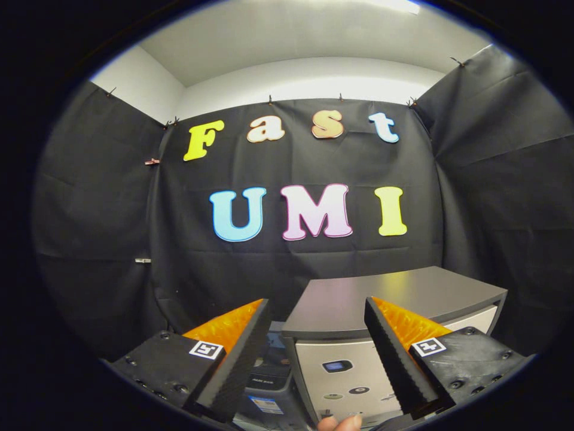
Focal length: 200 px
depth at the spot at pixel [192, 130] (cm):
118
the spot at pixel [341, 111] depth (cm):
107
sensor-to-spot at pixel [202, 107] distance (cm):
125
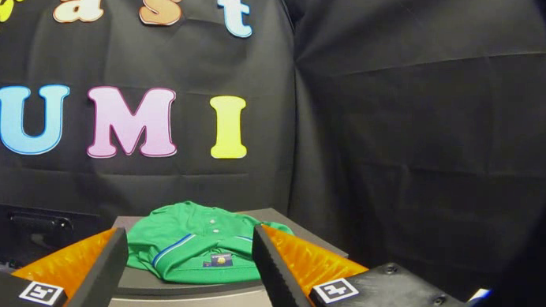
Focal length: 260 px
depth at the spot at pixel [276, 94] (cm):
113
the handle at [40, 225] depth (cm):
40
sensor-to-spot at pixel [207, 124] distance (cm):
103
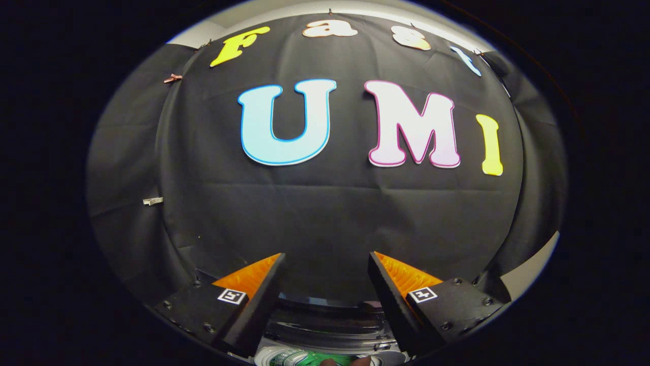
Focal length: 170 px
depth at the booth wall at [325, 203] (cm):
49
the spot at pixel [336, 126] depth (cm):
45
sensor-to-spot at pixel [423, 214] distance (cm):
48
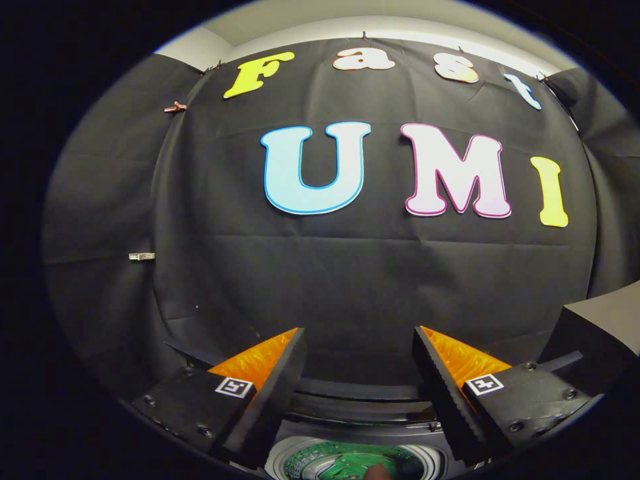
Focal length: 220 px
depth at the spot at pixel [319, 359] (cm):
58
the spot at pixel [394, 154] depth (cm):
53
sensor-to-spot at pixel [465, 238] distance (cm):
50
